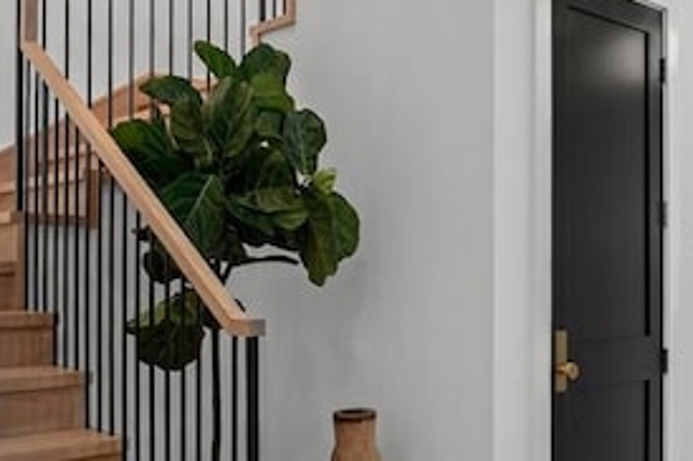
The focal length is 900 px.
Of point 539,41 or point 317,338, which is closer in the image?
point 539,41

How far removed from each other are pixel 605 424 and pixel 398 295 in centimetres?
98

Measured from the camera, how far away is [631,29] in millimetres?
3651

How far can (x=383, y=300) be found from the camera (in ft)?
11.6

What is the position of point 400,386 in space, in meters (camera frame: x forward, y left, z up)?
(3.44, -0.22, -0.60)

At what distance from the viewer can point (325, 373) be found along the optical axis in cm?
382

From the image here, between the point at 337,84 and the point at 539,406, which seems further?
the point at 337,84

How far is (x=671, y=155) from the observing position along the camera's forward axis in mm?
3777

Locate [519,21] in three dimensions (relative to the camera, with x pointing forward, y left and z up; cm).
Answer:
(317, -62, 74)

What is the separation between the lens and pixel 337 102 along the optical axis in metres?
3.79

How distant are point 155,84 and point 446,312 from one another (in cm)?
131

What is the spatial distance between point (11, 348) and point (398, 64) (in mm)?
1759

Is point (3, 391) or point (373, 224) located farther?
point (373, 224)

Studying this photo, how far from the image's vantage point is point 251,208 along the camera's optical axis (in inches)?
122

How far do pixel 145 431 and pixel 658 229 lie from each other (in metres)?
2.42

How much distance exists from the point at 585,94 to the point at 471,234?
2.56 ft

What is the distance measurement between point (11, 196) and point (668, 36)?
311cm

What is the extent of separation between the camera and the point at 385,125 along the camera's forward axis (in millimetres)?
3539

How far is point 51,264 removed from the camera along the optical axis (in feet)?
11.8

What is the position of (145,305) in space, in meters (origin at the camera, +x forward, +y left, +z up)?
(4.01, 0.86, -0.33)

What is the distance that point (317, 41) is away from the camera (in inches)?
155
